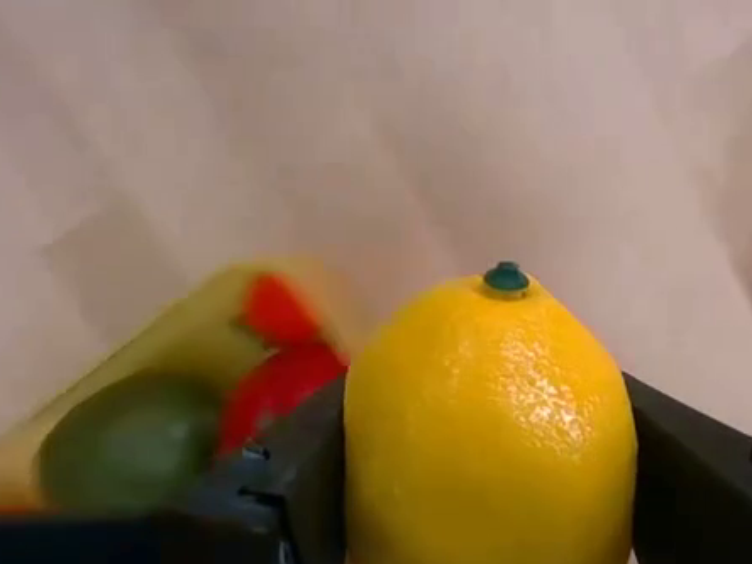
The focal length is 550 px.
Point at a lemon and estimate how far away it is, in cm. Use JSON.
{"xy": [490, 429], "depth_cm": 7.4}
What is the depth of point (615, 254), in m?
0.217
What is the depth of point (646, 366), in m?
0.229
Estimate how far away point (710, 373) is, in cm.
22.9
